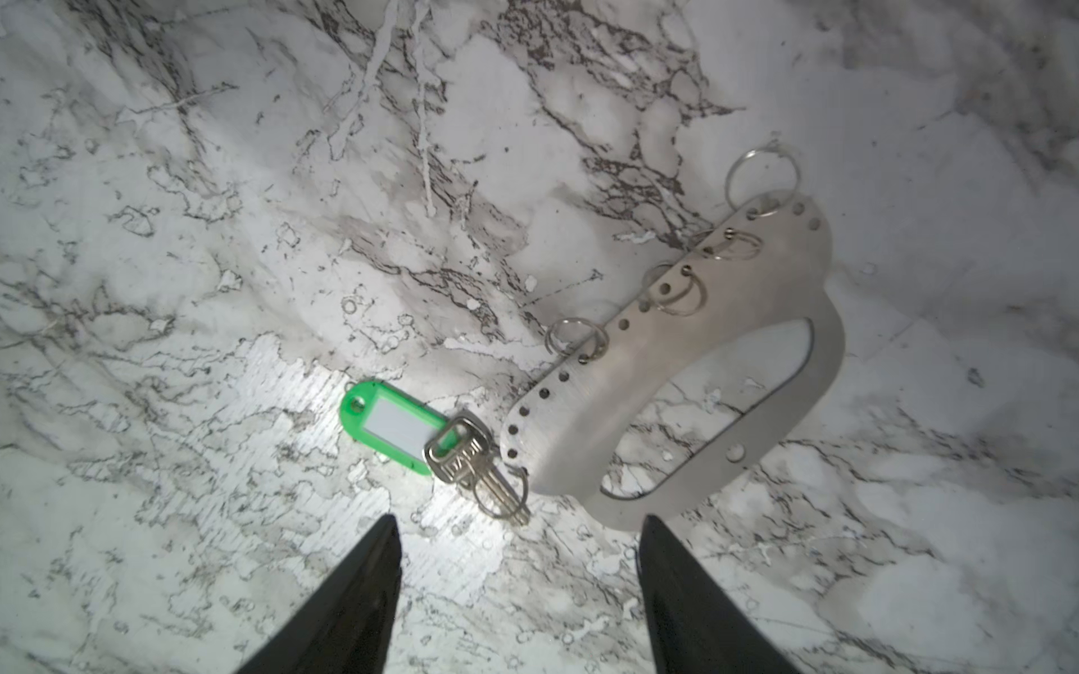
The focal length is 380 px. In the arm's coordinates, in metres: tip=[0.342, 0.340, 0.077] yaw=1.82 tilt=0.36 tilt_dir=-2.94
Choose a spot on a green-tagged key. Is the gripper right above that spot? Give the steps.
Green-tagged key: at (467, 461)
Going straight down, the gripper lands at: (516, 438)
Offset right in the picture: about -0.021 m
Offset up in the picture: about -0.009 m
Picture right, in the arm's axes = (cos(yaw), sin(yaw)) = (cos(1.82), sin(1.82)) = (-0.247, 0.969)
Picture up, in the arm's axes = (-sin(yaw), cos(yaw)) = (-0.969, -0.247)
Move = offset right * picture right + offset up * picture up = -0.021 * (-0.247, 0.969) + (-0.009) * (-0.969, -0.247) = (0.014, -0.018) m
New position = tip + move = (0.342, 0.340) + (0.014, -0.018) = (0.356, 0.322) m
Length of the move = sqrt(0.014^2 + (-0.018)^2) = 0.023 m
Lined up (within 0.02 m)? 0.023 >= 0.02, so no
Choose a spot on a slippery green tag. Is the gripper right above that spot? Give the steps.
Slippery green tag: at (397, 423)
Going straight down, the gripper lands at: (516, 438)
Offset right in the picture: about -0.048 m
Offset up in the picture: about 0.007 m
Picture right, in the arm's axes = (cos(yaw), sin(yaw)) = (cos(1.82), sin(1.82)) = (-0.247, 0.969)
Picture up, in the arm's axes = (-sin(yaw), cos(yaw)) = (-0.969, -0.247)
Move = offset right * picture right + offset up * picture up = -0.048 * (-0.247, 0.969) + 0.007 * (-0.969, -0.247) = (0.005, -0.048) m
New position = tip + move = (0.342, 0.340) + (0.005, -0.048) = (0.347, 0.292) m
Length of the move = sqrt(0.005^2 + (-0.048)^2) = 0.048 m
Lined up (within 0.02 m)? 0.048 >= 0.02, so no
